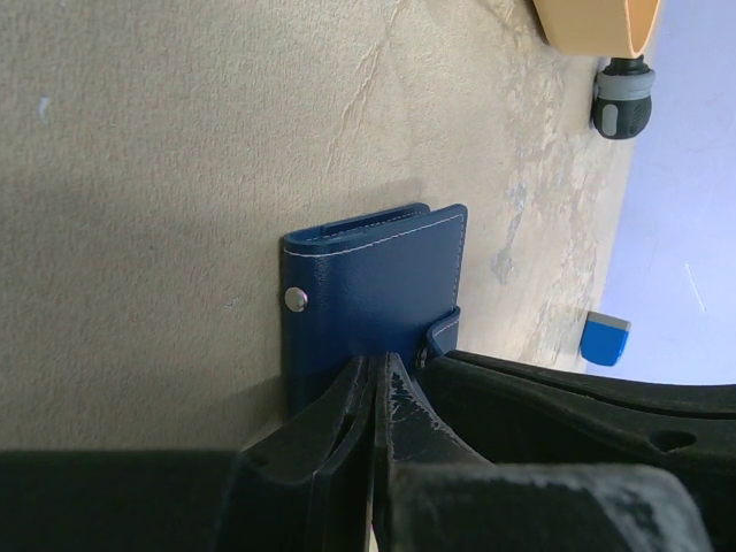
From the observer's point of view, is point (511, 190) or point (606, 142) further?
point (606, 142)

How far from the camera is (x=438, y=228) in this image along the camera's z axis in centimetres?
16.3

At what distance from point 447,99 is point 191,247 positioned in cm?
11.5

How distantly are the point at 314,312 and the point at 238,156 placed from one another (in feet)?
0.141

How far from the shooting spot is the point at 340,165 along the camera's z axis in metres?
0.142

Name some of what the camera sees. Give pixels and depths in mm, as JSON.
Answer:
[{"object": "card holder", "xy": [377, 277], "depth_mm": 144}]

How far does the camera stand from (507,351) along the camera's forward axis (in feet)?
1.028

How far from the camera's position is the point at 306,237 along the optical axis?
134 mm

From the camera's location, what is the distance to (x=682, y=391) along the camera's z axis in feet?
0.399

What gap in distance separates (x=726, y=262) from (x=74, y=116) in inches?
24.01

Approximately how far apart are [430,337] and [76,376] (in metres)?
0.107

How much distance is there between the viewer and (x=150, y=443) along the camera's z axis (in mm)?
112

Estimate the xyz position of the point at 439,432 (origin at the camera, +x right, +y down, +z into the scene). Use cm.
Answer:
(1.3, 2.7, 8.4)

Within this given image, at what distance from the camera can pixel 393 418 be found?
0.092m

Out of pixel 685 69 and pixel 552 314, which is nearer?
pixel 552 314

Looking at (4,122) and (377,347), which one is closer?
(4,122)

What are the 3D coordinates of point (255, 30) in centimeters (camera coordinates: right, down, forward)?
(-2.4, -5.4, 11.0)

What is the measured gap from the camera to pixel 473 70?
193mm
